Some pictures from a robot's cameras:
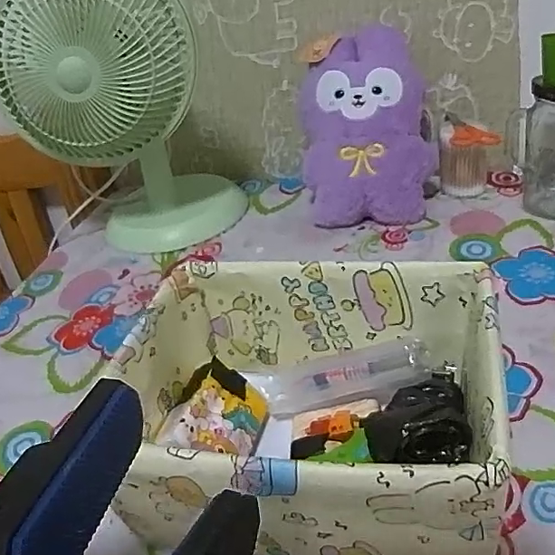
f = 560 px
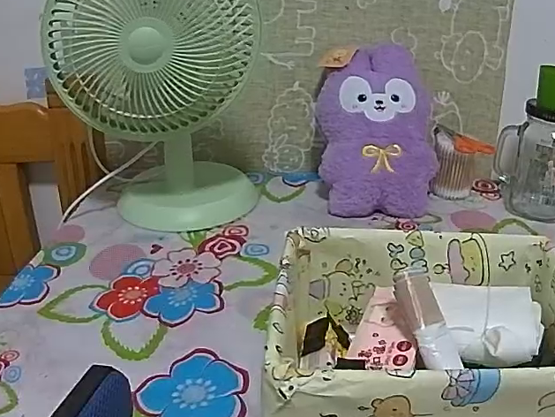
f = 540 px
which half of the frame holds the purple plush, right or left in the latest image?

right

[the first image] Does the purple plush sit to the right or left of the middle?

right

